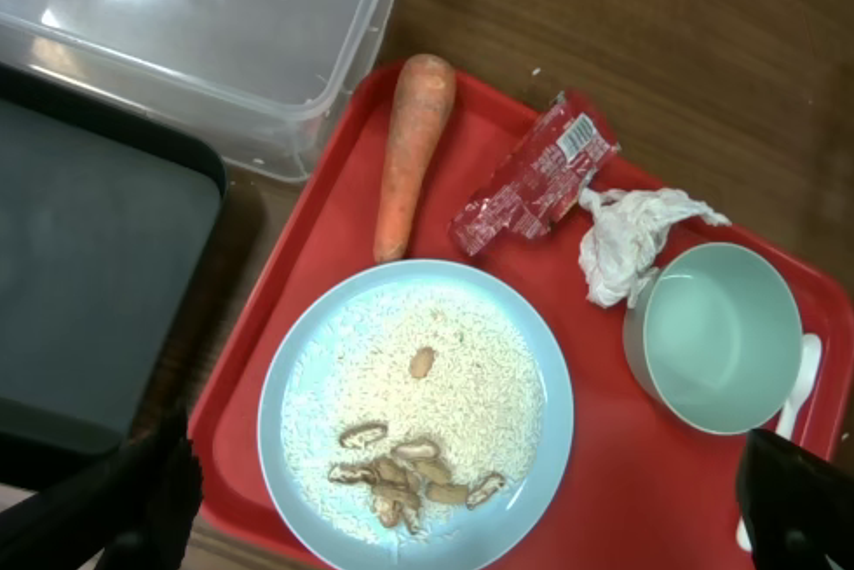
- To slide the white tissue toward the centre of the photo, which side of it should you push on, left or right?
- right
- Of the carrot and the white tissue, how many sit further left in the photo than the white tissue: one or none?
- one
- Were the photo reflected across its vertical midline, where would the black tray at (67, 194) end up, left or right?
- right
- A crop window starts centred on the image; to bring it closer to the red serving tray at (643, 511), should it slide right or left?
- right
